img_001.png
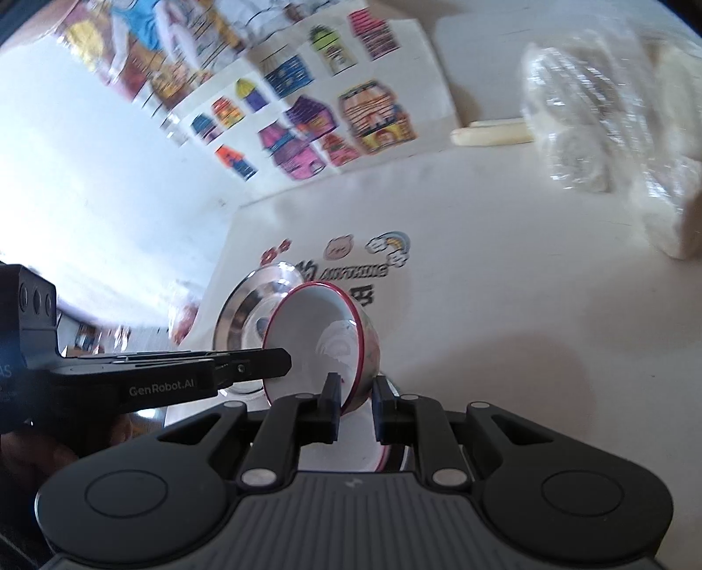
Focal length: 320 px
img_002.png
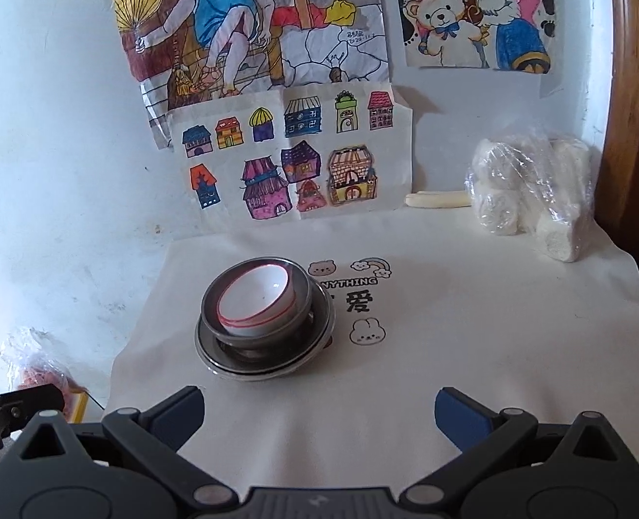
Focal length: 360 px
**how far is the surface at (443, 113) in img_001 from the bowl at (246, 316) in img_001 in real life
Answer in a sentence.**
Measured point to point, the bowl at (246, 316) in img_001 and the surface at (443, 113) in img_001 are 35.2 cm apart.

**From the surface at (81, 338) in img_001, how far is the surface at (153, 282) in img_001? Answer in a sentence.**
As the crow flies, the surface at (81, 338) in img_001 to the surface at (153, 282) in img_001 is 309.7 cm.

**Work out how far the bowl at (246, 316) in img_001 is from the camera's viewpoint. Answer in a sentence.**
The estimated depth of the bowl at (246, 316) in img_001 from the camera is 40.4 cm.

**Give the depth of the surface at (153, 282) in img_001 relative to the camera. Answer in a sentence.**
The surface at (153, 282) in img_001 has a depth from the camera of 111.3 cm.

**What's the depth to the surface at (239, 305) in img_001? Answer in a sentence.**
The surface at (239, 305) in img_001 is at a depth of 40.7 cm.

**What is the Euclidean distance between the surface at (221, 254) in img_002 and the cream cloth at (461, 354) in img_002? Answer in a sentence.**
The surface at (221, 254) in img_002 and the cream cloth at (461, 354) in img_002 are 40.0 cm apart.

